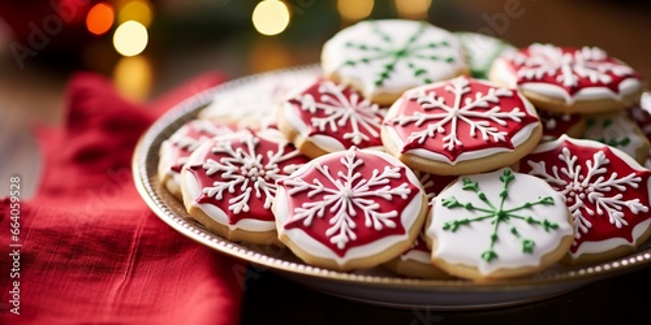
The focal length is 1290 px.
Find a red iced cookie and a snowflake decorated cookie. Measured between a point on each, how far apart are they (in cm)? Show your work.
Red iced cookie: at (349, 209), depth ≈ 58.4 cm
Snowflake decorated cookie: at (461, 128), depth ≈ 61.6 cm
Gap across the image ≈ 6.6 cm
Depth gap = 61.6 - 58.4 = 3.2 cm
Straight-line distance = √(gap across the image² + depth gap²) = √(6.6² + 3.2²) = 7.3 cm
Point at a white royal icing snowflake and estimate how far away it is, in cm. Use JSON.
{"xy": [460, 115], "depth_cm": 62.3}
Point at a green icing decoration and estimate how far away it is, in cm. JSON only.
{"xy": [498, 215], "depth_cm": 57.9}
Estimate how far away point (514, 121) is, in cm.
61.4
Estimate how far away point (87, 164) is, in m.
0.753
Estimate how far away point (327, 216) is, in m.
0.584
